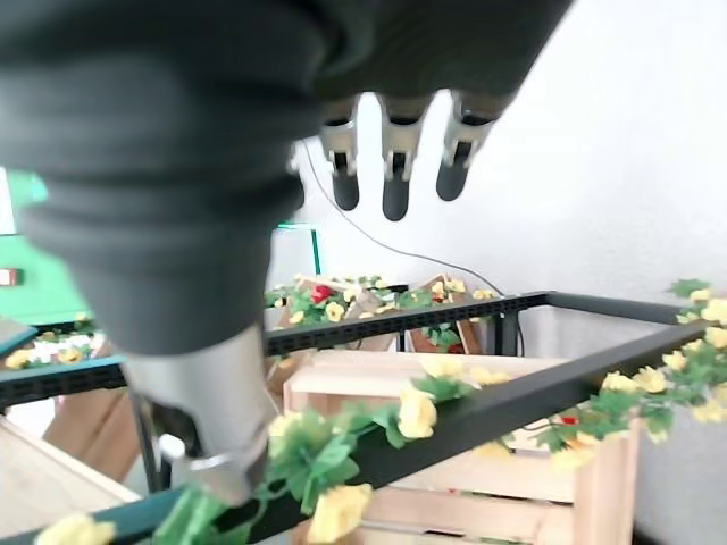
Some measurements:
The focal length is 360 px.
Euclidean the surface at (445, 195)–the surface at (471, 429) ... 16.6cm
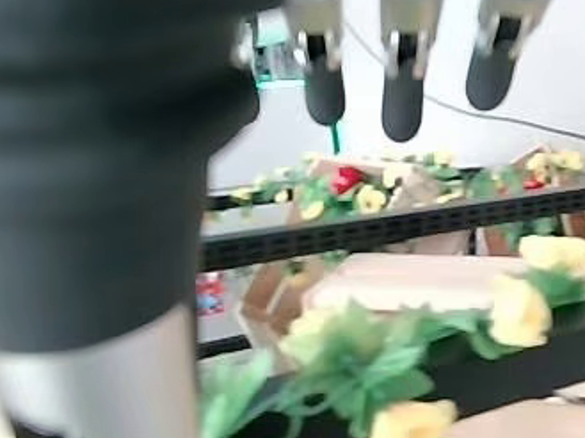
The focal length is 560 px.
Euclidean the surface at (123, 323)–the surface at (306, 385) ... 14.3cm
